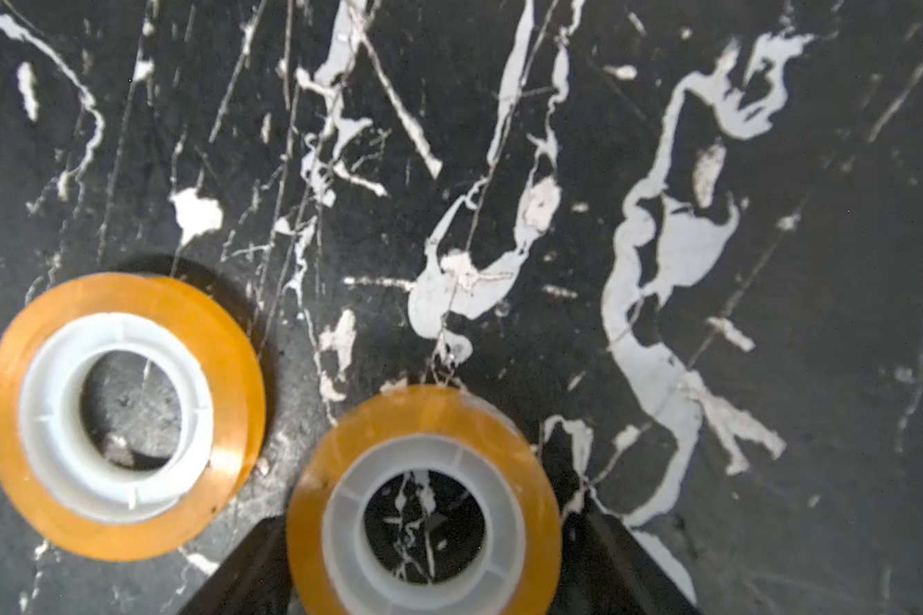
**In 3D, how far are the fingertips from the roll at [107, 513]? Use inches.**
It measures 2.7 inches.

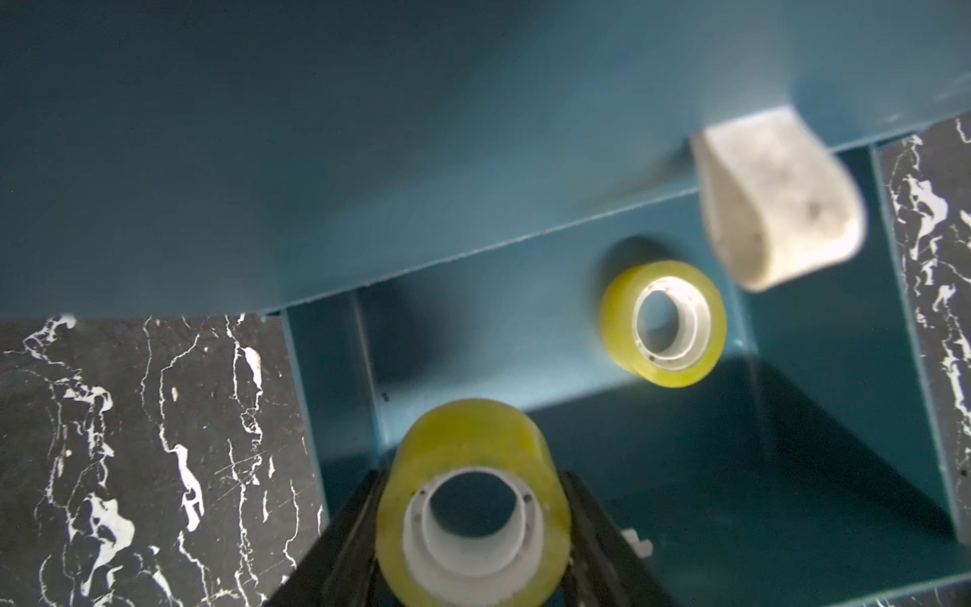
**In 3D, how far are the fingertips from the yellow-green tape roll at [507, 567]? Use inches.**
It measures 0.8 inches.

